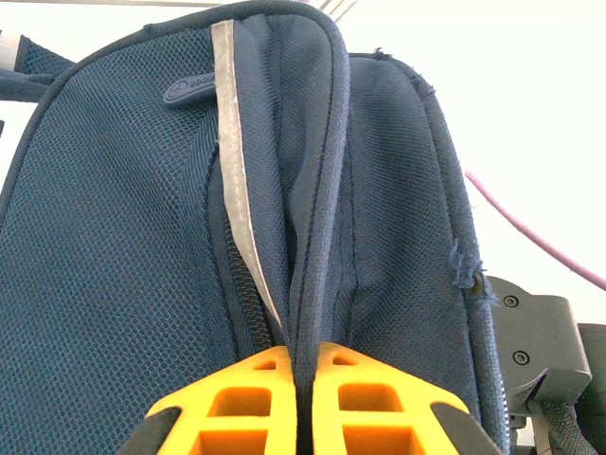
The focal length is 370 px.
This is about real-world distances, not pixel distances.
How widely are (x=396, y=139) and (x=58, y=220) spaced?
0.392ft

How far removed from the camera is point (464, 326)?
91mm

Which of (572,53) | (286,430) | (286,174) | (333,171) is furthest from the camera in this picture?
(572,53)

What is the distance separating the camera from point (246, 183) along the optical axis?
0.10 m

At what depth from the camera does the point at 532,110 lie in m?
0.59

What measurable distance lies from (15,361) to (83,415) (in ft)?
0.10

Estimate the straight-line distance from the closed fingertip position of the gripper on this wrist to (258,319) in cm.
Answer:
1.7

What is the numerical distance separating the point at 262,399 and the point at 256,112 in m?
0.07

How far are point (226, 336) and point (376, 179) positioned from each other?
65mm

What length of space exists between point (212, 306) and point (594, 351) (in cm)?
23.0

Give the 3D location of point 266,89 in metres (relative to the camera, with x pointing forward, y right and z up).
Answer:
(0.108, -0.010, 0.040)

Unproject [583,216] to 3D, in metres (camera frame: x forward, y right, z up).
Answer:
(0.611, 0.477, 0.014)

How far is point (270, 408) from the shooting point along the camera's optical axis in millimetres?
68

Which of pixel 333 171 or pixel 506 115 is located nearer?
pixel 333 171

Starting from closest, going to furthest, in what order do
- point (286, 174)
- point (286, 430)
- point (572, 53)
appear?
1. point (286, 430)
2. point (286, 174)
3. point (572, 53)

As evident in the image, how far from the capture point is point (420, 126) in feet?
0.34

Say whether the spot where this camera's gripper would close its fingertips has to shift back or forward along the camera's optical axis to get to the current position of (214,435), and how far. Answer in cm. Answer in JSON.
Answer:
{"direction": "back", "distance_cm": 3.5}

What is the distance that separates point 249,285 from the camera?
10.3 cm

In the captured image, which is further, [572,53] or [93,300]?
[572,53]

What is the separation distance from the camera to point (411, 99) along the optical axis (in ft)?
0.35

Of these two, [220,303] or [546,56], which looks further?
[546,56]

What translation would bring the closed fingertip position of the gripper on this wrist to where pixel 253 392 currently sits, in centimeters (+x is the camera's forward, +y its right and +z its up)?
(-2.2, -1.0, 0.2)

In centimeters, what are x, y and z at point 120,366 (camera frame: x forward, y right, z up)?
(11.1, -5.4, -4.3)

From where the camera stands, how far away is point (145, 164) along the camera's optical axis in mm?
123

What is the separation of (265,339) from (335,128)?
0.06 m

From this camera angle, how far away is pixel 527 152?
615mm

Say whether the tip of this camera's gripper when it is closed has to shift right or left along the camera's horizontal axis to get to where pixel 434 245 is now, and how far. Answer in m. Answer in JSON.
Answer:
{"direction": "right", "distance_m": 0.035}
